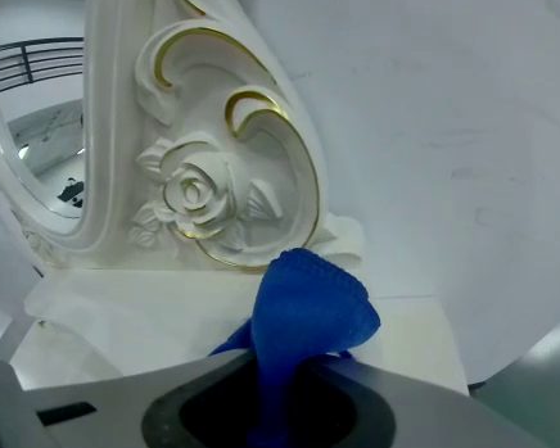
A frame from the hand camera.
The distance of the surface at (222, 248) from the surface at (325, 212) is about 10 cm.
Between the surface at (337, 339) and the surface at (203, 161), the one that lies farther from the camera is the surface at (203, 161).
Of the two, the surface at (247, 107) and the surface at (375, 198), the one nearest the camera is the surface at (247, 107).
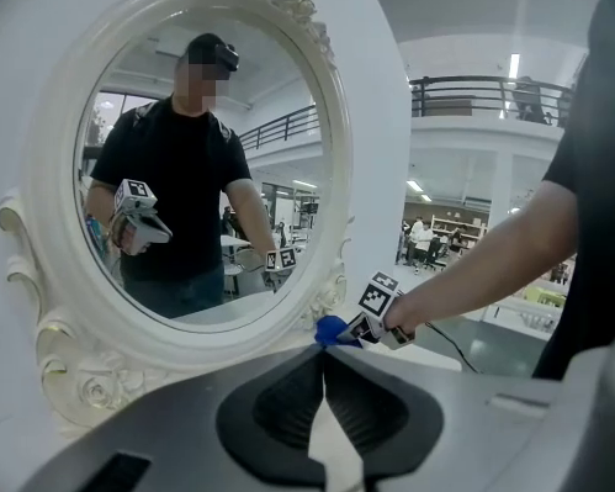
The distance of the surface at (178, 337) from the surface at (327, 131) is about 50 cm.
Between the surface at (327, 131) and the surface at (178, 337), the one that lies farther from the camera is the surface at (327, 131).
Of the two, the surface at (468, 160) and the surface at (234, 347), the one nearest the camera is the surface at (234, 347).
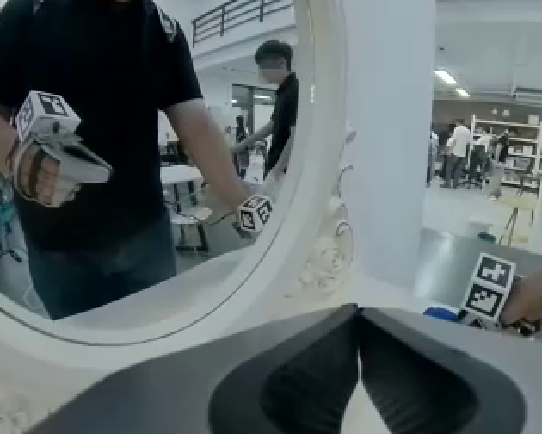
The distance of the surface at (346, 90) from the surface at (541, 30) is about 318 cm.
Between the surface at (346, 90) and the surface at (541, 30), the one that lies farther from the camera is the surface at (541, 30).
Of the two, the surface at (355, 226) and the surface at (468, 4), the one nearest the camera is the surface at (355, 226).
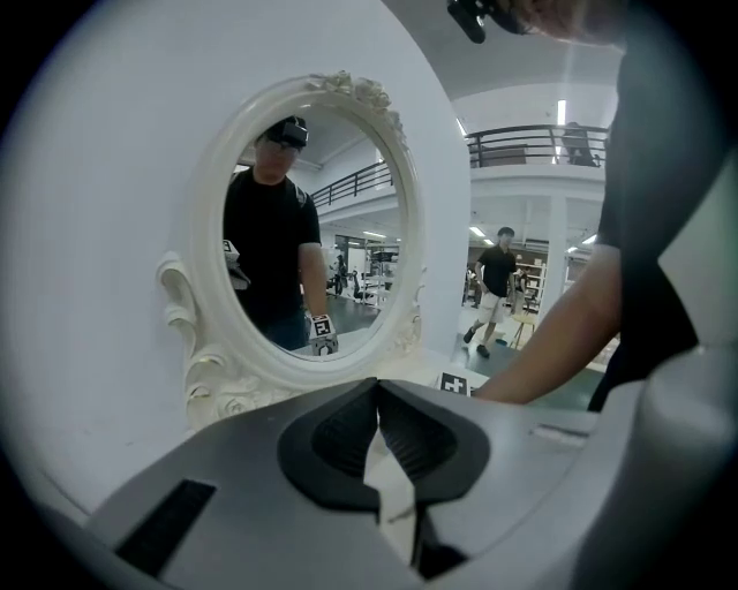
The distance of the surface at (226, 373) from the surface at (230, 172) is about 29 cm.
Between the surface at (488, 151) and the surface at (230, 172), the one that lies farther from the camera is the surface at (488, 151).
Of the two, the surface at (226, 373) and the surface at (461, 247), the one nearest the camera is the surface at (226, 373).
